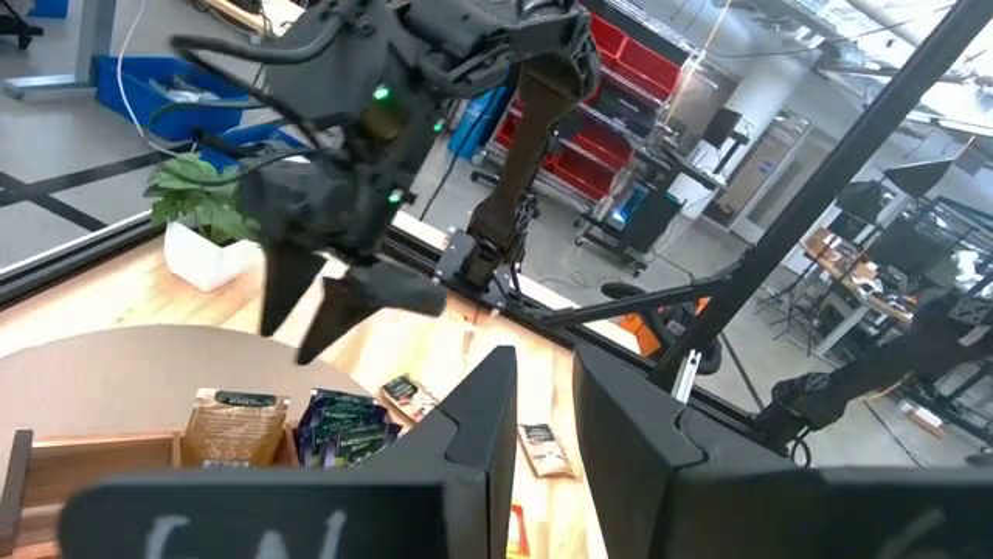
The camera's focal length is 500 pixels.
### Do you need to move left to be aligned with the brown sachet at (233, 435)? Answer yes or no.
Yes.

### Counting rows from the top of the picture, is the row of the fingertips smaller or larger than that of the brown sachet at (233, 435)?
Smaller.

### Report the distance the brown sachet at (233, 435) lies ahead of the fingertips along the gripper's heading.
21.5 cm.

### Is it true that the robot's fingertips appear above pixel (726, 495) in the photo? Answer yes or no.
Yes.

